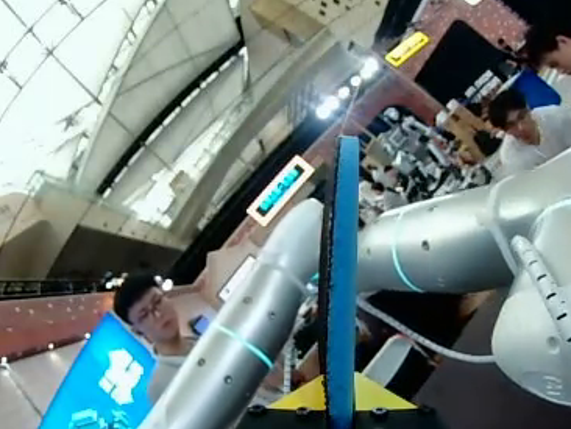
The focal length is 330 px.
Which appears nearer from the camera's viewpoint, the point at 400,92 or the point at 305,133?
the point at 400,92

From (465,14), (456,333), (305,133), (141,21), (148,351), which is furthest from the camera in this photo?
(305,133)

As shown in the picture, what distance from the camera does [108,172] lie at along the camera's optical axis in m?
5.359

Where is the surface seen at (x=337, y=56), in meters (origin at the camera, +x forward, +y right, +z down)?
(6.608, 1.009, -3.502)

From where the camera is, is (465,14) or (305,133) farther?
(305,133)

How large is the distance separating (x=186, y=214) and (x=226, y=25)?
4.136 metres

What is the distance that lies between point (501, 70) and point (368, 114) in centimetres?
301.6

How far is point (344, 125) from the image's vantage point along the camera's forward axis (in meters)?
6.968

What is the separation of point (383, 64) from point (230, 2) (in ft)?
11.010

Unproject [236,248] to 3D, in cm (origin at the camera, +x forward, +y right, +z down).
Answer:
(766.8, -116.5, 78.5)

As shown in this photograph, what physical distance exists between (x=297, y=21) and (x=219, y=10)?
1.646 metres

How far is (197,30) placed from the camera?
506.0 cm

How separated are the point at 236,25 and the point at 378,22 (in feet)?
9.358

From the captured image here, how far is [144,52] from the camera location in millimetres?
4486

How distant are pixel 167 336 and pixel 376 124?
646.0 centimetres

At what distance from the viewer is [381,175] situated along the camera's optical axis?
221.88 inches

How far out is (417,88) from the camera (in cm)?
594.3

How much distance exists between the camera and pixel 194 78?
5.861 metres

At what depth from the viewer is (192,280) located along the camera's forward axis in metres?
7.785

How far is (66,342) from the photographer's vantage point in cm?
298.4

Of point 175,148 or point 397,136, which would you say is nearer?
point 397,136

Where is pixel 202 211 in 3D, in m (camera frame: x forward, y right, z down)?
(7.517, -1.952, -0.102)

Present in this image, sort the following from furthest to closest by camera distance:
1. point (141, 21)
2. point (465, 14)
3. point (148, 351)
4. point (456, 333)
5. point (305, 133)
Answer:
point (305, 133) → point (465, 14) → point (141, 21) → point (456, 333) → point (148, 351)
